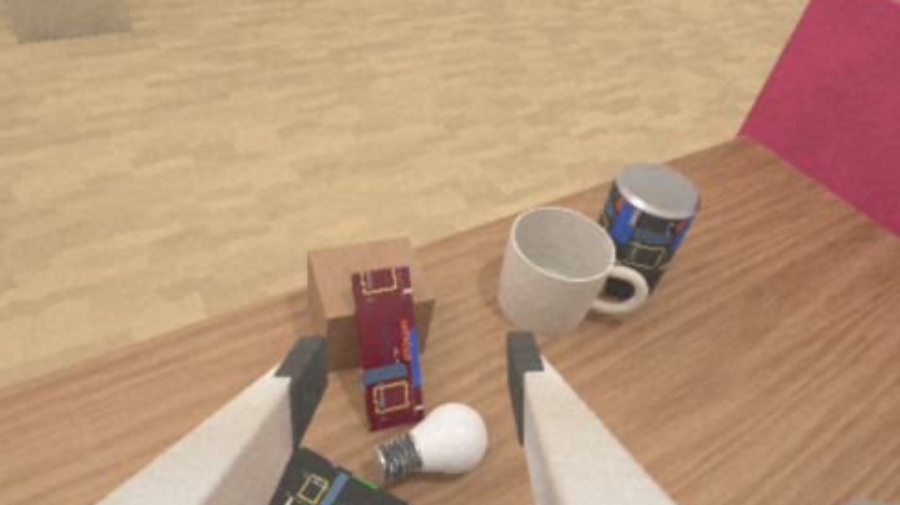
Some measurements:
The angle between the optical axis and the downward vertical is 46°.
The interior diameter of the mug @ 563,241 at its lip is 8 cm.
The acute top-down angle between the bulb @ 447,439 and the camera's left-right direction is 25°.
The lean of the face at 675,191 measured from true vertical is 90°.
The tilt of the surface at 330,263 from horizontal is 0°.
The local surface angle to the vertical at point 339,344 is 0°.
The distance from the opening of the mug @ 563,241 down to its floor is 7 cm.
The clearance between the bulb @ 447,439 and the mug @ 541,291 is 11 cm.
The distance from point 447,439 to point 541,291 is 14 cm.
